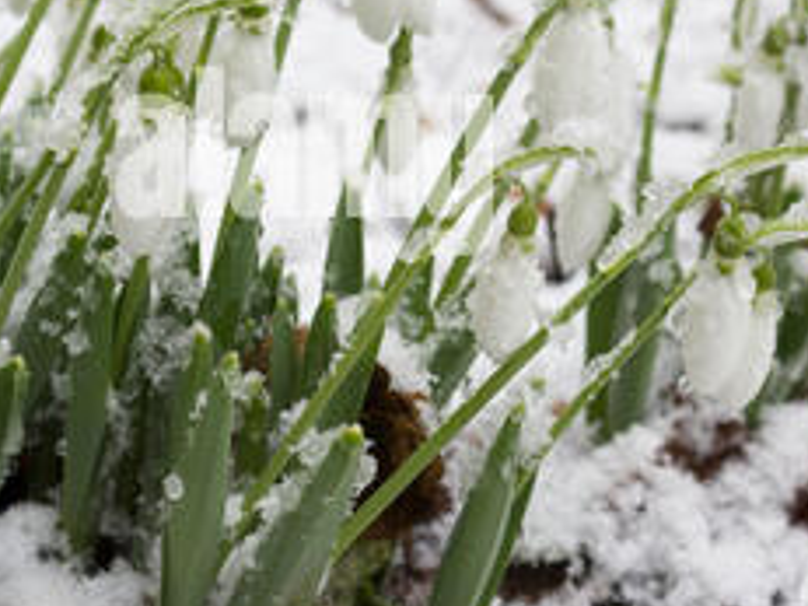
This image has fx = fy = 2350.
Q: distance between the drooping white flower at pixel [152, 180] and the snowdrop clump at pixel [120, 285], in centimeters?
I get 8.3 cm.
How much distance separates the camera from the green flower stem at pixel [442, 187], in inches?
I'd say 16.6 in.
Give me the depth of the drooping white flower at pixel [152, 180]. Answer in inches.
Around 14.3 in.
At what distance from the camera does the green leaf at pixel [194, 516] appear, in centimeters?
It's about 39.8 cm away.
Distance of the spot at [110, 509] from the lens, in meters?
Looks like 0.449 m.
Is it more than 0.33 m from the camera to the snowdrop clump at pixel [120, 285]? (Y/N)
Y.
